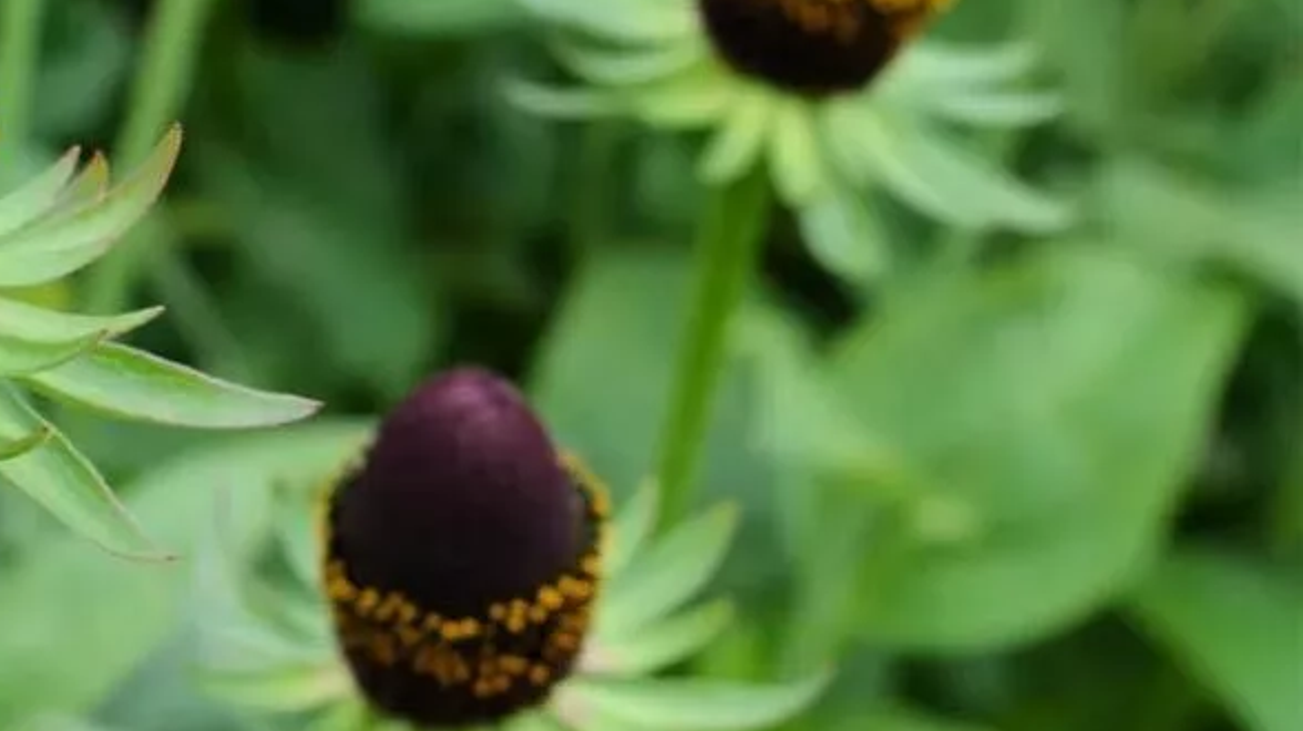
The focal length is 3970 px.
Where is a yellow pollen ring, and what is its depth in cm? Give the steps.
Position in the image: (470, 643)
Endpoints: (344, 656), (594, 603)
Size in pixels = √((594 − 344)² + (656 − 603)²) = 256 px
Actual size ≈ 2.3 cm
Depth = focal length × actual size ÷ size in pixels = 3970 × 2.3 ÷ 256 = 35.7 cm
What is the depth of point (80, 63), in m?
0.584
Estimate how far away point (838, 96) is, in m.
0.411
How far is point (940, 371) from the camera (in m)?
0.528
